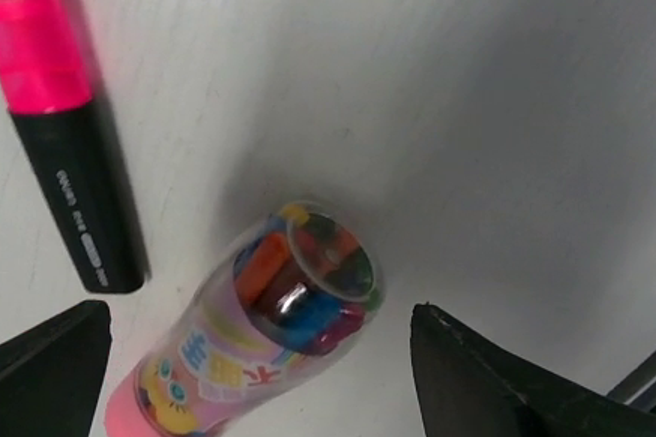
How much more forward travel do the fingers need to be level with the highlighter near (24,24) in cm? 6.7 centimetres in the pointing direction.
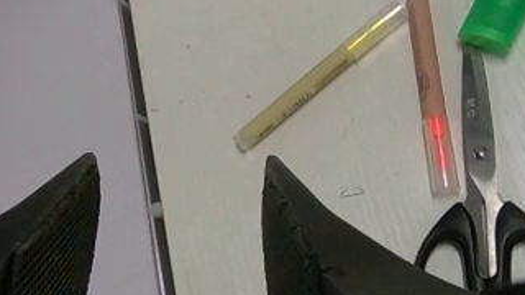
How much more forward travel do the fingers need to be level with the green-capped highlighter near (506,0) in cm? 16.0 centimetres in the pointing direction.
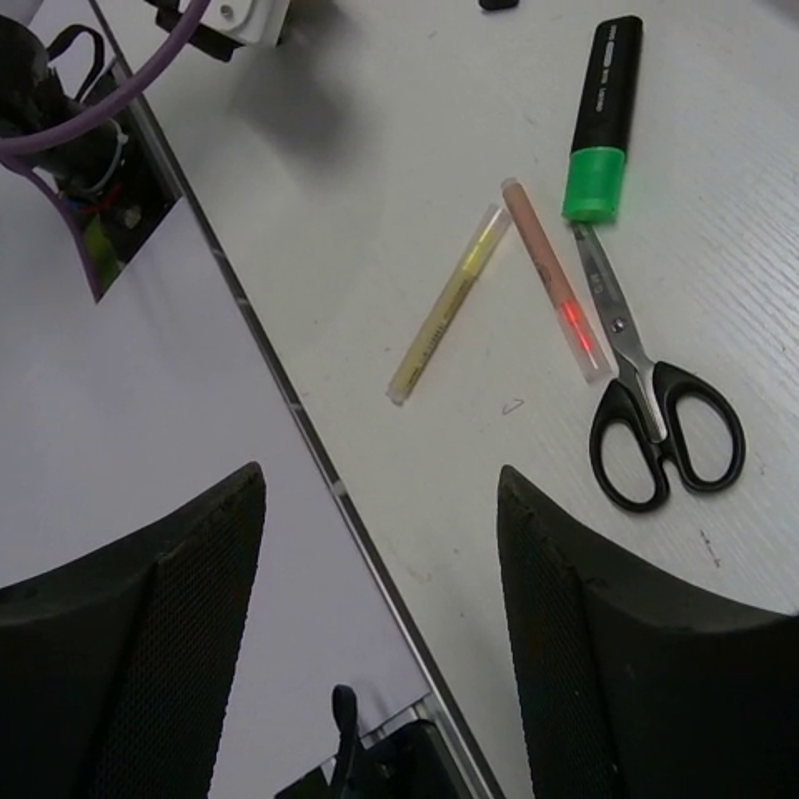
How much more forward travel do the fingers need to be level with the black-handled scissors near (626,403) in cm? 10.8 centimetres in the pointing direction.
